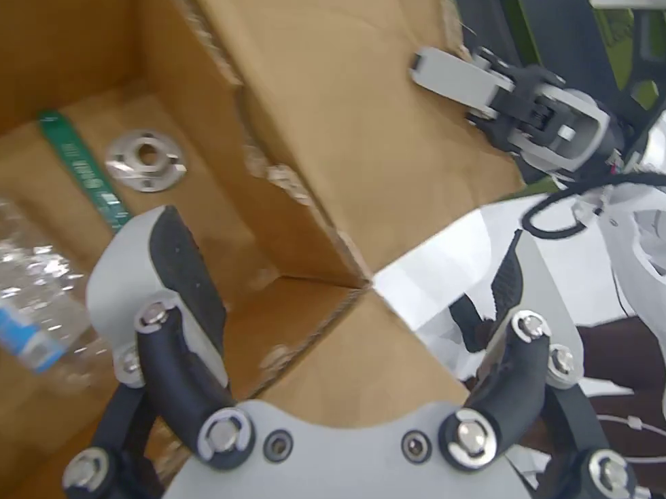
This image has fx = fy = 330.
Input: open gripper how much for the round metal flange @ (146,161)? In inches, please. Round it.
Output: 2 in
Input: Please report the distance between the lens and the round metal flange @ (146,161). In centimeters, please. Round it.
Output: 28 cm
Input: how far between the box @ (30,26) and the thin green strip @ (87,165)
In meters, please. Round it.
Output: 0.11 m
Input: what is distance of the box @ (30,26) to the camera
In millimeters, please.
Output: 172 mm
